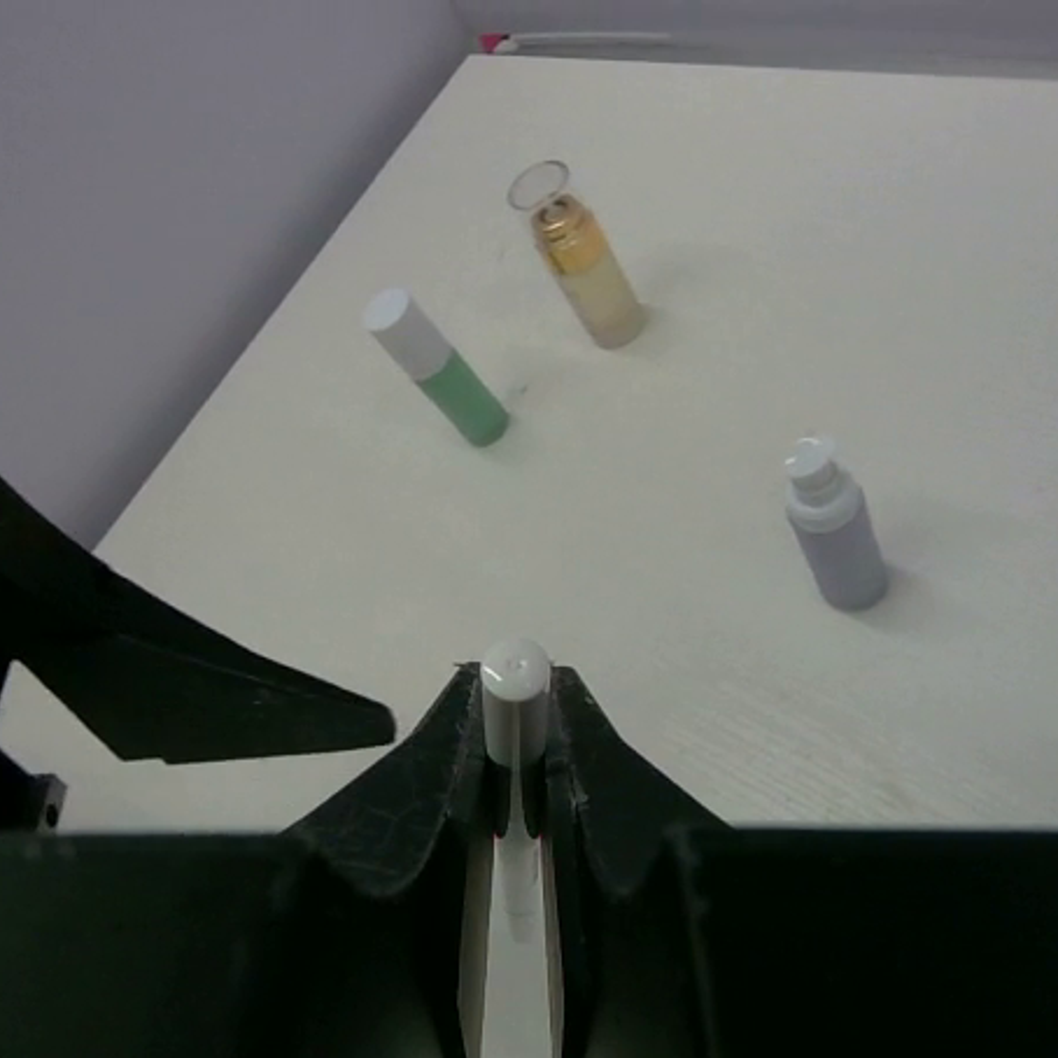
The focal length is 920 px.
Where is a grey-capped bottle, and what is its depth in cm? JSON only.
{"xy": [828, 502], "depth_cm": 35.5}
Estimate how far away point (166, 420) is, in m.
0.761
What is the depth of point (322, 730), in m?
0.241
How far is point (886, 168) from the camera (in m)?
0.529
